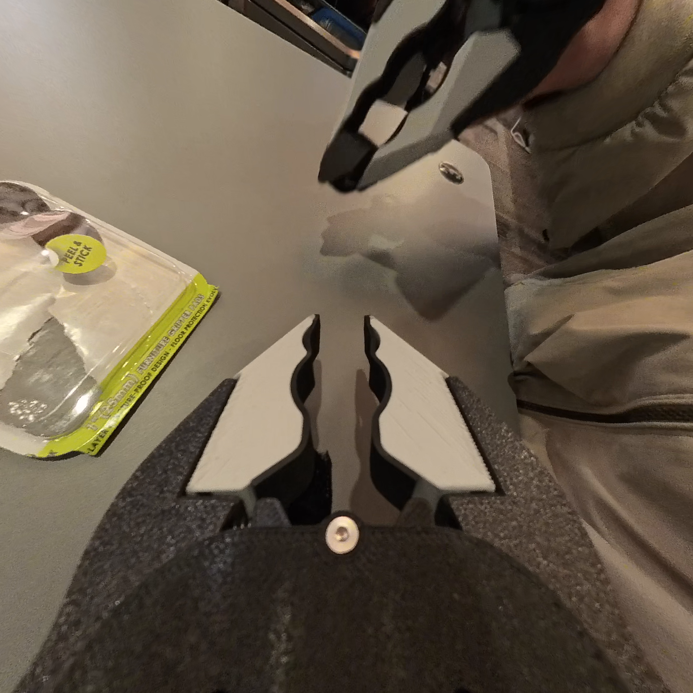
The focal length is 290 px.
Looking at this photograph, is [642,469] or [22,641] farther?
[642,469]

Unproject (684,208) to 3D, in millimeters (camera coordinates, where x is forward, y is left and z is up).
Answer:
(218, -253, 103)

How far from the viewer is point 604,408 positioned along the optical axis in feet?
0.696

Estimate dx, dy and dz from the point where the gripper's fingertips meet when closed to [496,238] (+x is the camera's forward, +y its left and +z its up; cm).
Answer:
(17.3, -16.8, 10.6)

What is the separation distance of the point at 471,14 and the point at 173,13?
0.289 meters

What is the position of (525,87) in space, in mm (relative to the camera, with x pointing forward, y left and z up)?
(144, -89, 128)

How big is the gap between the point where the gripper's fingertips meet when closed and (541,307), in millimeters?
199

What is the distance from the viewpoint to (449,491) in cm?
6.3

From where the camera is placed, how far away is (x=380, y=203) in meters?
0.275

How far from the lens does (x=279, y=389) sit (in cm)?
8.9

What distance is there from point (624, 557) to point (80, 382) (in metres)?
0.310

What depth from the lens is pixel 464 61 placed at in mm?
149

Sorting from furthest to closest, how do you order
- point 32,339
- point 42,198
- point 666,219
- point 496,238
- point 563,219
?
point 496,238 → point 563,219 → point 666,219 → point 42,198 → point 32,339

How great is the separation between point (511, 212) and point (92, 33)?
2.015 meters

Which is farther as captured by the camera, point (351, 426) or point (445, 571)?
point (351, 426)

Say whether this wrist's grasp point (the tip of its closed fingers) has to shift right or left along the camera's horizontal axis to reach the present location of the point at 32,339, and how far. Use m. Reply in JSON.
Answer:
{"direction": "left", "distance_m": 0.148}

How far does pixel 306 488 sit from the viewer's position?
158 mm

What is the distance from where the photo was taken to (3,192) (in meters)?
0.150

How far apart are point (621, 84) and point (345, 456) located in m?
0.295

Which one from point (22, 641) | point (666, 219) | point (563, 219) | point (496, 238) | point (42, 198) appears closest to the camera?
point (22, 641)

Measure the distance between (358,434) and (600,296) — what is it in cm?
21.8

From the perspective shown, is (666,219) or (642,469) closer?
(642,469)

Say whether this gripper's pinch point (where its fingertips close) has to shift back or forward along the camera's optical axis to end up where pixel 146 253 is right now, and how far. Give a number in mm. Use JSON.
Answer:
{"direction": "forward", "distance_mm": 21}

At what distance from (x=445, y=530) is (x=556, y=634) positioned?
0.018 m

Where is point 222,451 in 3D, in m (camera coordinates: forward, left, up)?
(0.071, 0.030, -0.025)

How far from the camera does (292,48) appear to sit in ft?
1.057

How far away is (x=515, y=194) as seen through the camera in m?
1.856
